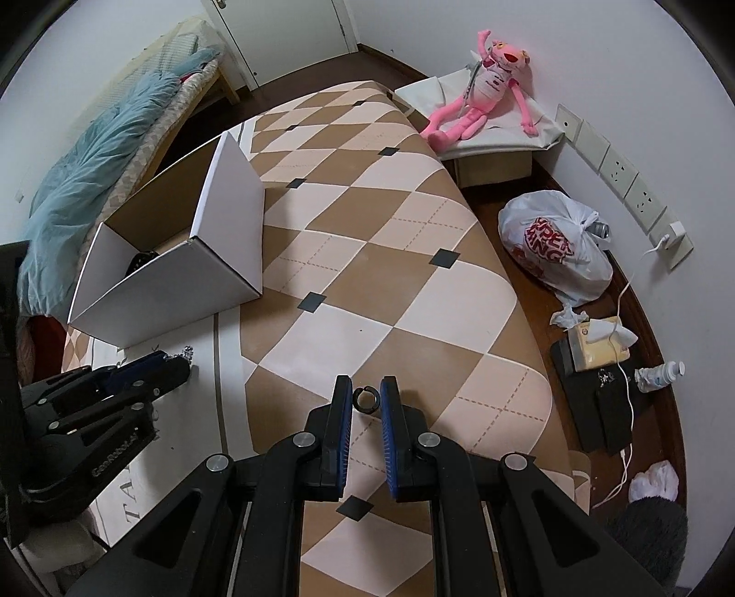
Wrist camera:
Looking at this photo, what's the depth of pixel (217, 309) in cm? 18cm or so.
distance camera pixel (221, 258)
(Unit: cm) Approximately 14cm.
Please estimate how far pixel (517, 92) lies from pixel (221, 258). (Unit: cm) Best guess: 77cm.
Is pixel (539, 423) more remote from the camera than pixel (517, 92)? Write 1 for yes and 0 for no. 0
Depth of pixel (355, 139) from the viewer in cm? 23cm, roughly.
